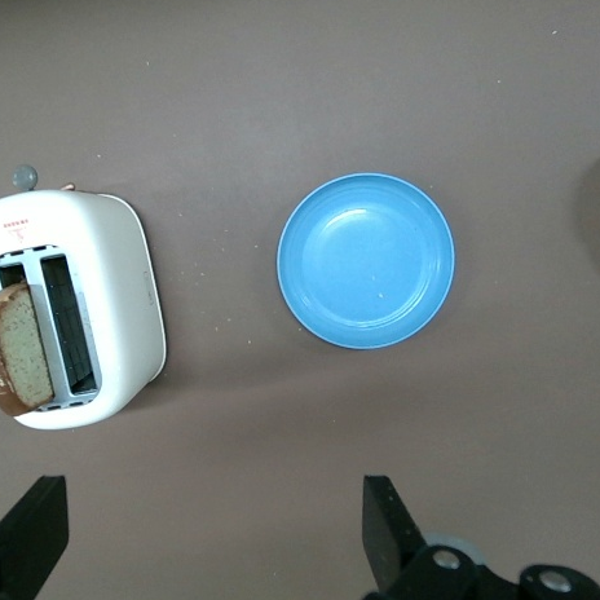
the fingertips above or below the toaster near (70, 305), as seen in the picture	below
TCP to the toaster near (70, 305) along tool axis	33.0 cm
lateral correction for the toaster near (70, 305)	16.5 cm left
